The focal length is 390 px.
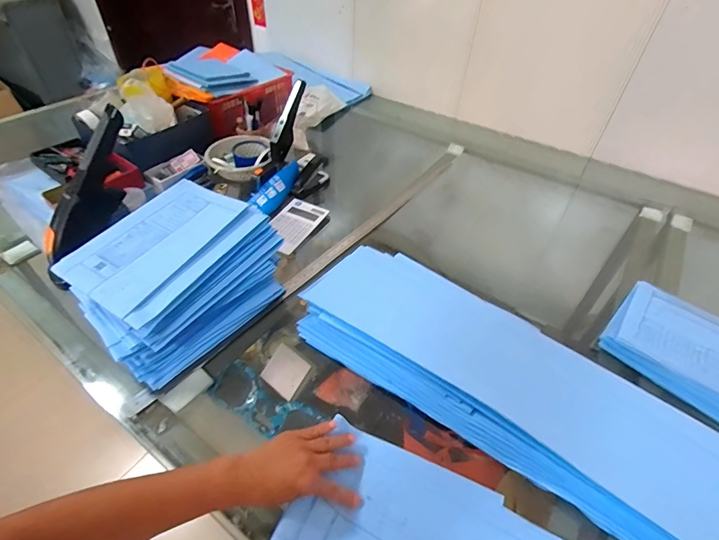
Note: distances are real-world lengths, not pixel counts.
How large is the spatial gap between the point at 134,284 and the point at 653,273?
1273 mm

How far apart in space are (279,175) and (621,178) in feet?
3.71

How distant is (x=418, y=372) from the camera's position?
65.1cm

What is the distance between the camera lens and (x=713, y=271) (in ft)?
4.18

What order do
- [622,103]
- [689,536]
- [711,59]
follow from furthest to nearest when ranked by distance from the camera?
[622,103] → [711,59] → [689,536]

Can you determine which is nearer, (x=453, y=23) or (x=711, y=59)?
(x=711, y=59)

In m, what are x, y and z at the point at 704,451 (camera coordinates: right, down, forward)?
(0.499, 0.263, 0.562)

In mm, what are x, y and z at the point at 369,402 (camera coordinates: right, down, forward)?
(37, 474, 1392)

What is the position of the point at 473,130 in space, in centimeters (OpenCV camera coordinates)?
(45.7, -55.6, 155.1)

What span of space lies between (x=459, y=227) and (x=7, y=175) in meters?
1.63

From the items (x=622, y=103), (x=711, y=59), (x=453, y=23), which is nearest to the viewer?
(x=711, y=59)

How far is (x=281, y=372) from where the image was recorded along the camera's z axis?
1491mm

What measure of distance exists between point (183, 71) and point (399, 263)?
91.1 centimetres

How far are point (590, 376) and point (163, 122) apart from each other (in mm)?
1160

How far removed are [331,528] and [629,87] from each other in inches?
52.88

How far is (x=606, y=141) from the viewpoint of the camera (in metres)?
1.25

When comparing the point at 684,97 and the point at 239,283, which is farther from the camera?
the point at 684,97

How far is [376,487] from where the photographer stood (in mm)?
550

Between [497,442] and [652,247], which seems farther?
[652,247]

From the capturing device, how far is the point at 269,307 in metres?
0.79

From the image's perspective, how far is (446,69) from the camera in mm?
1446

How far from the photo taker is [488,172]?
1641mm

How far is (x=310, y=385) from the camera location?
4.791ft
